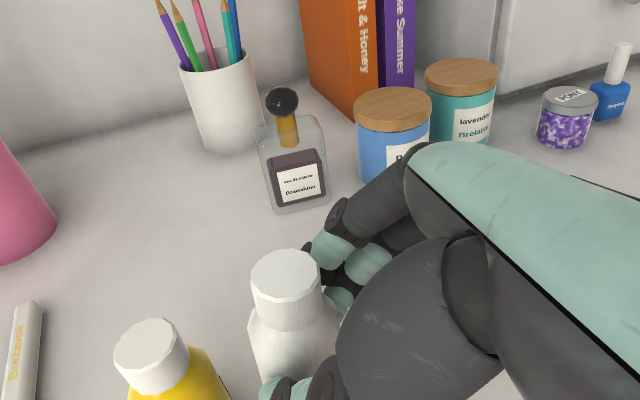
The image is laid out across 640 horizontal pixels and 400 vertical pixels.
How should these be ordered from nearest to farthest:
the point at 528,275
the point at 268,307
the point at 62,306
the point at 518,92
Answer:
the point at 528,275 → the point at 268,307 → the point at 62,306 → the point at 518,92

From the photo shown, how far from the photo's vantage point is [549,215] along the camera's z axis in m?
0.066

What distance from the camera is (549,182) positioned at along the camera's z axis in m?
0.074

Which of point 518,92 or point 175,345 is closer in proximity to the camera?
point 175,345

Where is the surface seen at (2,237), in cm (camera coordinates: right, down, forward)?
(-25.8, 3.0, 33.5)

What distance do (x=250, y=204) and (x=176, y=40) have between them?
179mm

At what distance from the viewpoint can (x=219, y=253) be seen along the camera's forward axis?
32.6 centimetres

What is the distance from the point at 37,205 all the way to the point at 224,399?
279 millimetres

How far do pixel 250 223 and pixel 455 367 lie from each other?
0.289 metres

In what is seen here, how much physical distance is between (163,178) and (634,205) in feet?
1.362

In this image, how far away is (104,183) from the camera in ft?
1.408

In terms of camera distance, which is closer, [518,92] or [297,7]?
[518,92]

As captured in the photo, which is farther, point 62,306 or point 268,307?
point 62,306

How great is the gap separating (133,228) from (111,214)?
1.49 inches

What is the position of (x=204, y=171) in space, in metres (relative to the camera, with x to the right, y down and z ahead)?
(-0.118, -0.029, 0.423)

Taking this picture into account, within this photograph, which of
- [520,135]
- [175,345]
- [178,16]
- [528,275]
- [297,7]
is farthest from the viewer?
[297,7]

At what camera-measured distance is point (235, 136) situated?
0.432m

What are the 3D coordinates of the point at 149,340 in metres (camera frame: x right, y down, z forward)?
(-0.064, 0.053, 0.155)

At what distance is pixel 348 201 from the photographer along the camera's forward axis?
15.5 cm

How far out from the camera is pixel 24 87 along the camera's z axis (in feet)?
1.546

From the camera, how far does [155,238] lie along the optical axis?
350 millimetres

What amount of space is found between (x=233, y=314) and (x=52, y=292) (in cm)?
15.1

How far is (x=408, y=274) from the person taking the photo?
0.079m
